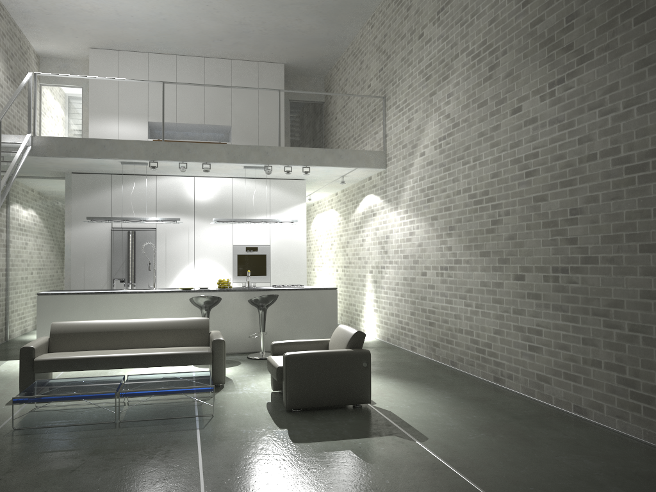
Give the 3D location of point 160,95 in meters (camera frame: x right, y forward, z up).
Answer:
(-3.66, 12.43, 3.29)

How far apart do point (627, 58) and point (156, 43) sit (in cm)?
990

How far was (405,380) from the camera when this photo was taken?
6.59m

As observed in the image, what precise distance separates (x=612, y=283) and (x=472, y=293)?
7.67 feet

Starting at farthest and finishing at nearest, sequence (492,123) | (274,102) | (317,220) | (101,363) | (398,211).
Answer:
(317,220), (274,102), (398,211), (492,123), (101,363)

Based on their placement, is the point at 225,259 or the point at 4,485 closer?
the point at 4,485

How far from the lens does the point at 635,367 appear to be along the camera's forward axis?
437cm

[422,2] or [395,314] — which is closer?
[422,2]

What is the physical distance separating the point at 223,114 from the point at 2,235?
203 inches

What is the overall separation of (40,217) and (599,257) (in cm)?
944

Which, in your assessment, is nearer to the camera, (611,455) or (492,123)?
(611,455)

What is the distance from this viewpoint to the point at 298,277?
1088cm

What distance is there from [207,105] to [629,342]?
34.1 feet

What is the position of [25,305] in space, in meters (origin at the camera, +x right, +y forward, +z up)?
(-5.48, 10.30, -1.07)

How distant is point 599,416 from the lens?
475 cm

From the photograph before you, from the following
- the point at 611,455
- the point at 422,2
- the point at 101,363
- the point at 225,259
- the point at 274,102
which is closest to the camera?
the point at 611,455

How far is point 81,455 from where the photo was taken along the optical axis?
4.09 m

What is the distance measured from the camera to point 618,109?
455cm

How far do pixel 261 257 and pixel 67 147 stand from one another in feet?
12.6

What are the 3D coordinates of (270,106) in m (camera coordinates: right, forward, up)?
(-1.33, 13.01, 3.20)

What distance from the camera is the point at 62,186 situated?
10513 millimetres

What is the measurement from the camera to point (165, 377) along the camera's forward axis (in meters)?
5.57

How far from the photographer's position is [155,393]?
16.4ft
